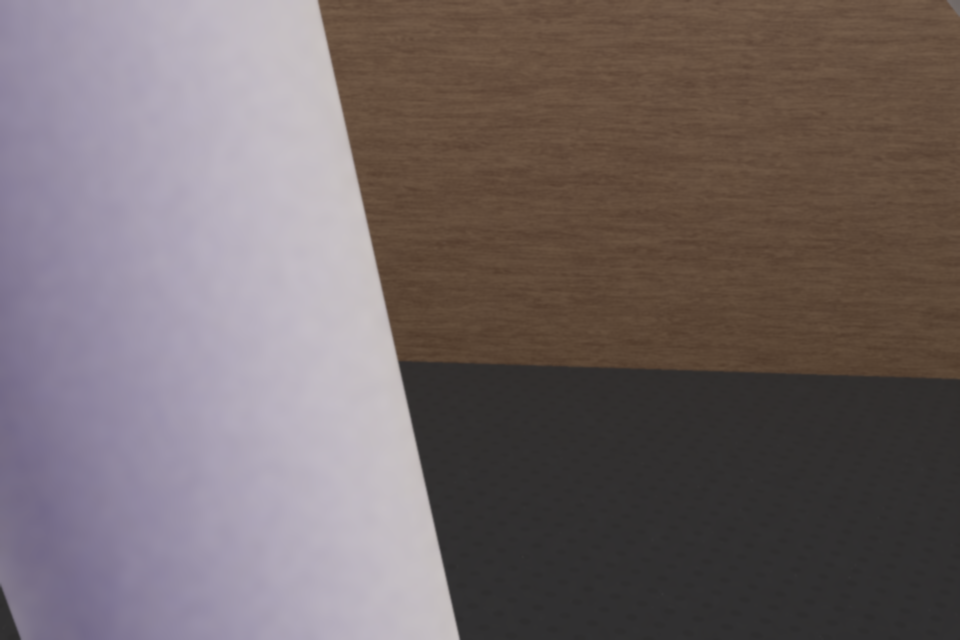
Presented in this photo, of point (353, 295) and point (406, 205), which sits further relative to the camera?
point (406, 205)

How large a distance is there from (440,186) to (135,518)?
3105 millimetres

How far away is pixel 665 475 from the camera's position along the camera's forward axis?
2.653 m

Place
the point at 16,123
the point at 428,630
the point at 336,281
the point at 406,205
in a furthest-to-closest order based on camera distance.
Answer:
the point at 406,205 → the point at 428,630 → the point at 336,281 → the point at 16,123

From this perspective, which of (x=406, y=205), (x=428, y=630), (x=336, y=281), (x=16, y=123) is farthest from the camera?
(x=406, y=205)

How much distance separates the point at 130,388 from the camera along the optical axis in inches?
6.81

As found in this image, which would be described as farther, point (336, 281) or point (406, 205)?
point (406, 205)

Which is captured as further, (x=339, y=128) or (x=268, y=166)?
(x=339, y=128)

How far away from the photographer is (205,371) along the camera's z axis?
0.175 meters

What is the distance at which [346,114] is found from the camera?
3219 millimetres

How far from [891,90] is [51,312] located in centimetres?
320.6

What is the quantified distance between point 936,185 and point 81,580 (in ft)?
10.730

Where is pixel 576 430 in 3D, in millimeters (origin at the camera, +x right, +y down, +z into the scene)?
(242, 277, 2908)

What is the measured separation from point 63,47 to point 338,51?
3.111 m

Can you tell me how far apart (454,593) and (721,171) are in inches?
61.41

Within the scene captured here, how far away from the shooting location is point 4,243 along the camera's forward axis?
16.5 centimetres

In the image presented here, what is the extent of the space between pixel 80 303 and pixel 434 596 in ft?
0.299

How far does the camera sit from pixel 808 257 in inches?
127.51

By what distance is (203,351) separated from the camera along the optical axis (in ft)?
0.572

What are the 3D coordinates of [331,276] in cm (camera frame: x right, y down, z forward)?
(-2.4, -0.7, 19.0)

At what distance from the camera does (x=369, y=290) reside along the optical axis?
0.204 m

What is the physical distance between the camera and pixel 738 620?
6.760ft

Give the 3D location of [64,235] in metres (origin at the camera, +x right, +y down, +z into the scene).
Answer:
(-0.059, -0.012, 0.165)
